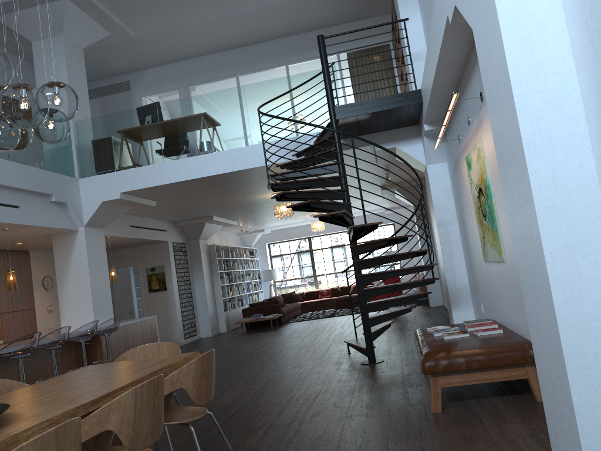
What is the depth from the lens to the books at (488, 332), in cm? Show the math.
Opposite edges: (473, 334), (502, 330)
True size parallel to the image plane ≈ 26.6 cm
Size in the image = √((502 - 473)² + (334 - 330)²) = 29 px
Focal length ≈ 520 px
Distance = focal length · true size / size in the image = 520 · 26.6 / 29 = 477.0 cm
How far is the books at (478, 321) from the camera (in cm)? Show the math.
Opposite edges: (463, 323), (492, 319)
True size parallel to the image plane ≈ 30.3 cm
Size in the image = √((492 - 463)² + (323 - 319)²) = 29 px
Distance = focal length · true size / size in the image = 520 · 30.3 / 29 = 543.3 cm
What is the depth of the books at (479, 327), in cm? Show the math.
Opposite edges: (465, 328), (497, 324)
True size parallel to the image plane ≈ 31.8 cm
Size in the image = √((497 - 465)² + (328 - 324)²) = 32 px
Distance = focal length · true size / size in the image = 520 · 31.8 / 32 = 516.8 cm
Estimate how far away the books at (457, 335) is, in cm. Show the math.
Opposite edges: (443, 337), (469, 334)
True size parallel to the image plane ≈ 24.3 cm
Size in the image = √((469 - 443)² + (337 - 334)²) = 26 px
Distance = focal length · true size / size in the image = 520 · 24.3 / 26 = 486.0 cm
